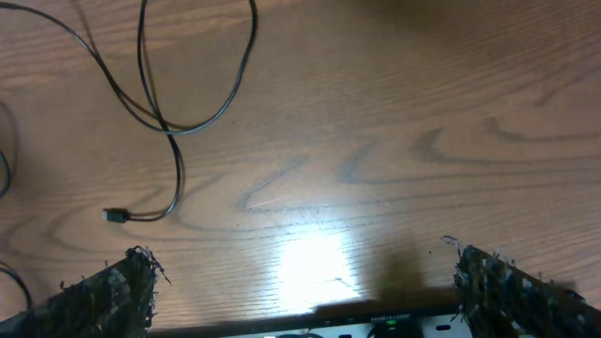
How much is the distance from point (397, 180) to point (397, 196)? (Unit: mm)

Around 19 mm.

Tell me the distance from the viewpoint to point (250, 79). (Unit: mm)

Around 377 mm.

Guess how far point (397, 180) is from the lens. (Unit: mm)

Around 358 mm.

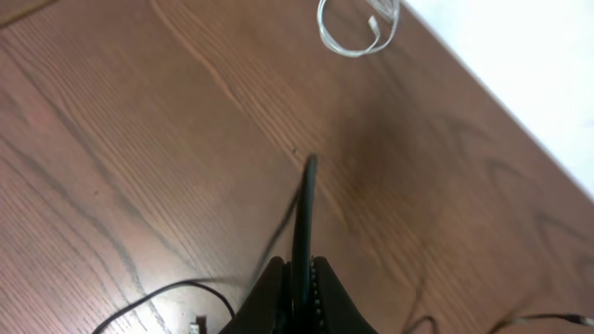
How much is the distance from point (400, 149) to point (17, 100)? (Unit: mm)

Around 532 mm.

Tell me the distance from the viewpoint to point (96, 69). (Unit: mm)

Around 415 mm.

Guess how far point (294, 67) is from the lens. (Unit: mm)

Around 466 mm.

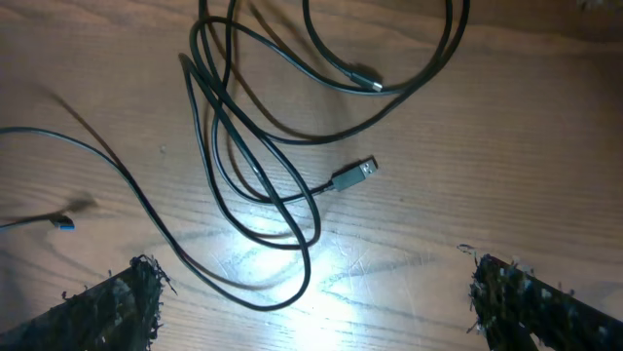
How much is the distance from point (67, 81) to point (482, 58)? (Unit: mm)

Around 373 mm.

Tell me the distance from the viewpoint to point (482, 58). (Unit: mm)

Around 254 mm.

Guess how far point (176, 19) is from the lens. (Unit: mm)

Around 276 mm.

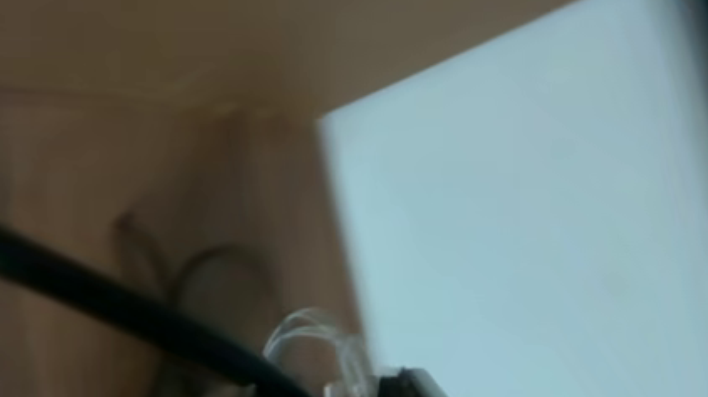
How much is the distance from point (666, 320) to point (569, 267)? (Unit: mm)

Around 87 mm.

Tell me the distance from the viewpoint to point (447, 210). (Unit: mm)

Around 572 mm.

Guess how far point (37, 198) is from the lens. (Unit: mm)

Around 399 mm.

